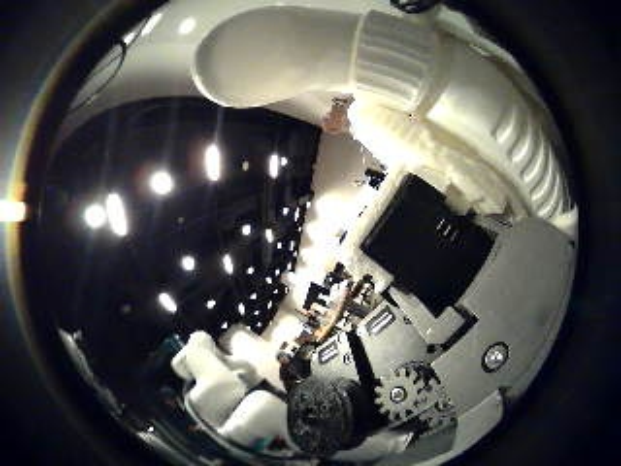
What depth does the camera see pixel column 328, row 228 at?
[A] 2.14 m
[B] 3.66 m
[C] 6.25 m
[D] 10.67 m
C
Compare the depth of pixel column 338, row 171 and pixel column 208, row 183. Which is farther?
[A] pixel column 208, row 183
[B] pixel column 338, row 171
B
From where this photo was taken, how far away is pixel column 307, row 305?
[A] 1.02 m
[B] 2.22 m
B
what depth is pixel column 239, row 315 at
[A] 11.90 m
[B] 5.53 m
B
